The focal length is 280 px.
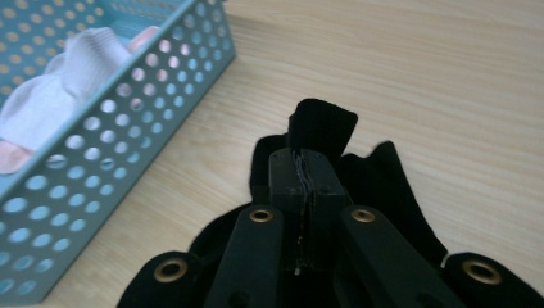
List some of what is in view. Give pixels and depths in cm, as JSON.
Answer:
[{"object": "white cloth", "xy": [51, 96], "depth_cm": 27.4}, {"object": "basket wall", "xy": [122, 128], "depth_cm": 19.8}]

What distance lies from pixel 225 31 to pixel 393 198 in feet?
0.663

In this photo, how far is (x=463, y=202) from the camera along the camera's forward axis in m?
0.185

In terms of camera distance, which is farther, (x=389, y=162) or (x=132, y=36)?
(x=132, y=36)

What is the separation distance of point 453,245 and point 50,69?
41.6 centimetres

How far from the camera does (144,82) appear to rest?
0.199 m

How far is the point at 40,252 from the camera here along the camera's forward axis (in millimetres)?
178

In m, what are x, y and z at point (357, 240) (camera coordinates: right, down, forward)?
(0.019, 0.019, 0.062)

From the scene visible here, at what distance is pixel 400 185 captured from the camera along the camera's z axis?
0.192 m

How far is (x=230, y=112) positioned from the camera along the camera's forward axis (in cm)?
25.4

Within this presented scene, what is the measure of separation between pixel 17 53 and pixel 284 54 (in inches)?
10.81

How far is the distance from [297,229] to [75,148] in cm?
15.9

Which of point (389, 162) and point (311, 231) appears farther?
point (389, 162)

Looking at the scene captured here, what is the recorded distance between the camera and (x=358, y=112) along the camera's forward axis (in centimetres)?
23.3

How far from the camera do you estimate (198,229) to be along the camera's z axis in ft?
0.672

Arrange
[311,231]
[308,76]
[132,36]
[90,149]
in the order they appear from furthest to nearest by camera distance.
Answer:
[132,36], [308,76], [90,149], [311,231]

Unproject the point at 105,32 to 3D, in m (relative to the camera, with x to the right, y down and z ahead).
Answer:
(-0.167, -0.122, 0.279)

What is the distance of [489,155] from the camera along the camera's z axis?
198 mm
